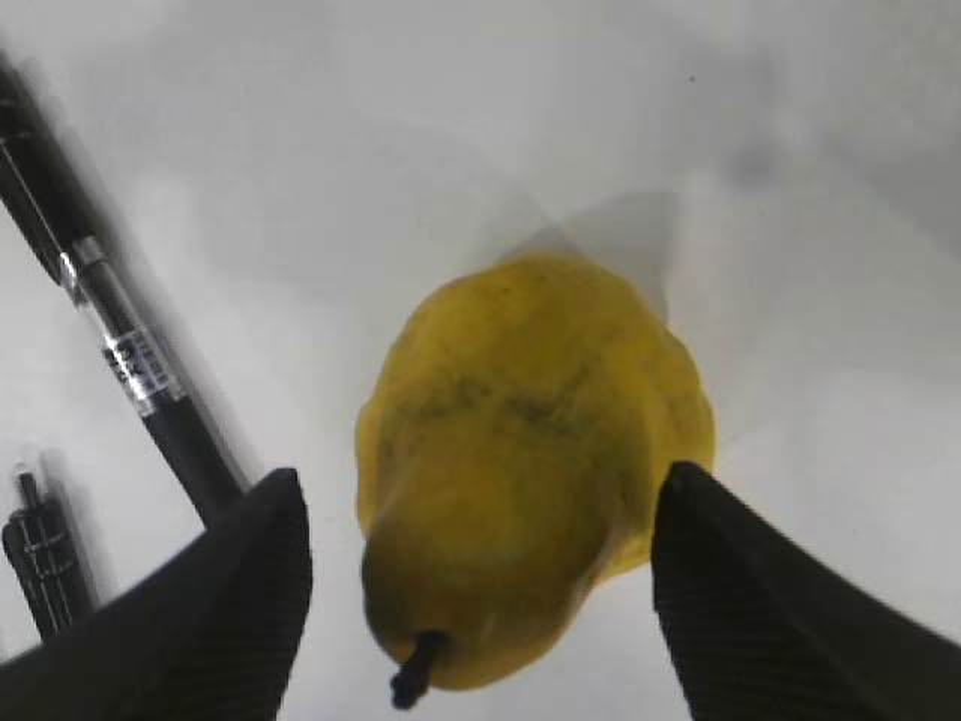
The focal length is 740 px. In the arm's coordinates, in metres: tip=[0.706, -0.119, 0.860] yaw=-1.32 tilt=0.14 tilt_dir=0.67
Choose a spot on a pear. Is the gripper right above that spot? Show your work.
Pear: pixel (533, 452)
Spot straight below the gripper: (476, 486)
Gap right in the picture ≈ 0.009 m
Gap up in the picture ≈ 0.009 m
Picture right, in the arm's axes = (cos(yaw), sin(yaw)) = (cos(-1.32), sin(-1.32)) = (0.248, -0.969)
Picture up, in the arm's axes = (-sin(yaw), cos(yaw)) = (0.969, 0.248)
Move = gap right * picture right + gap up * picture up = 0.009 * (0.248, -0.969) + 0.009 * (0.969, 0.248) = (0.011, -0.006) m
Target = tip + move = (0.706, -0.119) + (0.011, -0.006) = (0.717, -0.125) m
Length of the move = sqrt(0.011^2 + (-0.006)^2) = 0.013 m
Lined up (within 0.02 m)? 0.013 < 0.02, so yes
